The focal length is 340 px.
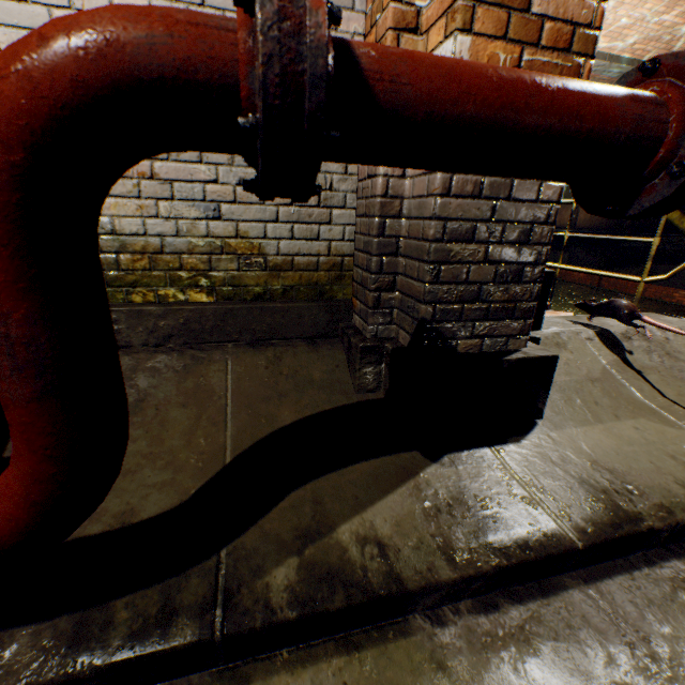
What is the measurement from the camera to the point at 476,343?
5.81ft

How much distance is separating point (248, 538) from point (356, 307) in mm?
1332

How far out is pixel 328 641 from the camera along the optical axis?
1040 mm

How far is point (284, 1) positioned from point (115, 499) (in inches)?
61.6

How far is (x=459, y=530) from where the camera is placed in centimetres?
128

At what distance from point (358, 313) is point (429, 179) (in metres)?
0.84

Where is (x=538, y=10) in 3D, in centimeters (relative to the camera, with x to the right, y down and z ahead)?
(75, -127, 131)

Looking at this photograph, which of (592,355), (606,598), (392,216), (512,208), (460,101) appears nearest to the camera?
(460,101)

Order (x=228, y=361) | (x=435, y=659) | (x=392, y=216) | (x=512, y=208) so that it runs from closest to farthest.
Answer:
(x=435, y=659), (x=512, y=208), (x=392, y=216), (x=228, y=361)

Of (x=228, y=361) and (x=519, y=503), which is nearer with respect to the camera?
(x=519, y=503)

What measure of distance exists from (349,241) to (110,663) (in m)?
2.01

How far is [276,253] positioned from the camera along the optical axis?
2039 mm

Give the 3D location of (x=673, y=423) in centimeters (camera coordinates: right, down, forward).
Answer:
(193, 47, 199)

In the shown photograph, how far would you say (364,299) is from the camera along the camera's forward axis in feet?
6.38

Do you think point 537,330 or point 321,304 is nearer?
point 321,304

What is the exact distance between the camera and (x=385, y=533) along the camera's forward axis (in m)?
1.25

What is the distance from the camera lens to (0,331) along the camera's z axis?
0.63 metres

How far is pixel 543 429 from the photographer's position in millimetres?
1849

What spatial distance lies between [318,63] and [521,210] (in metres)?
1.37

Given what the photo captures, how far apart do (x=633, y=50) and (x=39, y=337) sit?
10.9 m

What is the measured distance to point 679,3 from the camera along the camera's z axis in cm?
587

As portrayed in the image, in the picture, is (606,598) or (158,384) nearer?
(606,598)

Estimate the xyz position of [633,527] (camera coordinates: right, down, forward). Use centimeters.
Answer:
(113, 72, 133)
